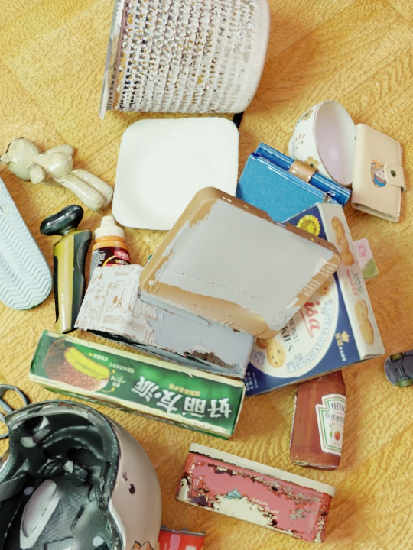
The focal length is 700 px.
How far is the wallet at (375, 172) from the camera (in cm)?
91.5
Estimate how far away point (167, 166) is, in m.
0.91
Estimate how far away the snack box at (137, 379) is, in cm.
82.1
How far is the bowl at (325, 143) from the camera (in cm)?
91.4
